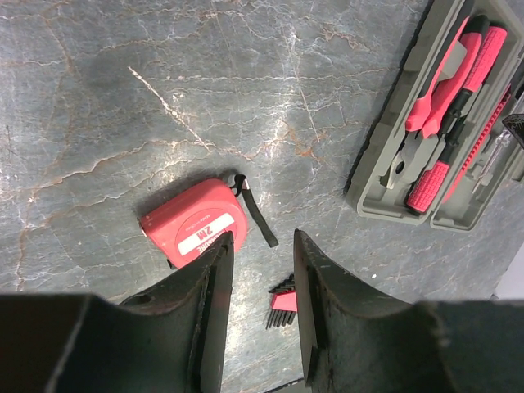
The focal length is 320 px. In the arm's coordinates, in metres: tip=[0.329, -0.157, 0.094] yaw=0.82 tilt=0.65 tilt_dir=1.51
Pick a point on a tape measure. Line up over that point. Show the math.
Tape measure: at (188, 223)
Spot straight below the gripper: (207, 185)
Gap right in the image ~ -0.016 m
Gap up in the image ~ -0.019 m
Image right, in the arm's axes = (cos(yaw), sin(yaw)) = (cos(0.82), sin(0.82)) = (0.682, 0.731)
Image up, in the arm's axes = (-sin(yaw), cos(yaw)) = (-0.731, 0.682)
Move = gap right * image right + gap up * image up = -0.016 * (0.682, 0.731) + (-0.019) * (-0.731, 0.682) = (0.003, -0.025) m
New position = tip + move = (0.329, -0.157) + (0.003, -0.025) = (0.332, -0.182) m
Length of the move = sqrt(0.003**2 + (-0.025)**2) = 0.025 m
Lined up before the move (within 0.02 m)? 0.025 >= 0.02, so no
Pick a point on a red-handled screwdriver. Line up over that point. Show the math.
Red-handled screwdriver: at (426, 188)
Spot straight below the gripper: (207, 185)
Gap right in the image ~ 0.227 m
Gap up in the image ~ -0.054 m
Image right, in the arm's axes = (cos(yaw), sin(yaw)) = (cos(0.82), sin(0.82)) = (0.682, 0.731)
Image up, in the arm's axes = (-sin(yaw), cos(yaw)) = (-0.731, 0.682)
Move = gap right * image right + gap up * image up = 0.227 * (0.682, 0.731) + (-0.054) * (-0.731, 0.682) = (0.194, 0.129) m
New position = tip + move = (0.329, -0.157) + (0.194, 0.129) = (0.523, -0.028) m
Length of the move = sqrt(0.194**2 + 0.129**2) = 0.233 m
Lined up before the move (within 0.02 m)? 0.233 >= 0.02, so no
